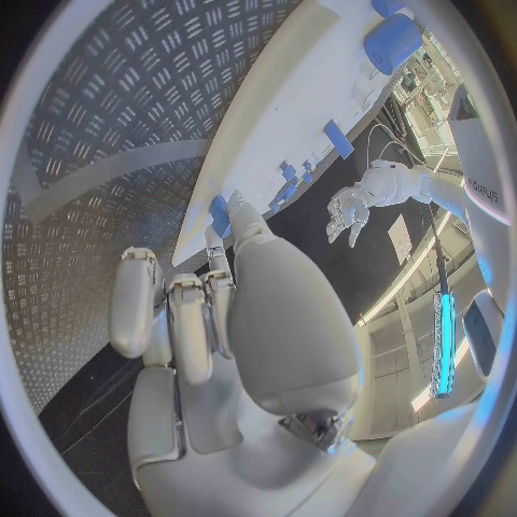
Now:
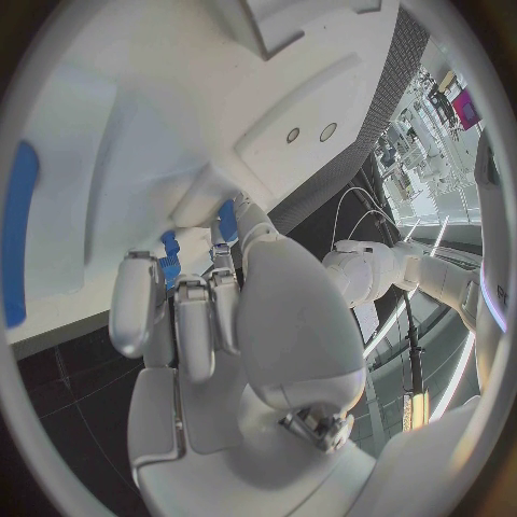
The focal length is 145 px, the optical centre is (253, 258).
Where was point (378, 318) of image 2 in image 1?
[411, 243]
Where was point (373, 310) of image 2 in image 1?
[405, 235]
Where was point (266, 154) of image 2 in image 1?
[345, 123]
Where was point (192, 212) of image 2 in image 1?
[320, 148]
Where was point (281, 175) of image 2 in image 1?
[345, 128]
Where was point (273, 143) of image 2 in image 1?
[348, 119]
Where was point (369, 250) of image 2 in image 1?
[393, 167]
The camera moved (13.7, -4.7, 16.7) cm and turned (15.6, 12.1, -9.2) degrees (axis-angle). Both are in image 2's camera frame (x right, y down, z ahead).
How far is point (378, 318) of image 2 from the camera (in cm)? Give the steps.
Match in image 1: (411, 243)
Lens distortion: too large to triangulate
Depth ≈ 94.2 cm
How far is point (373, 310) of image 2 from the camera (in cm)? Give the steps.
Match in image 1: (405, 235)
Lens distortion: too large to triangulate
Depth ≈ 94.7 cm
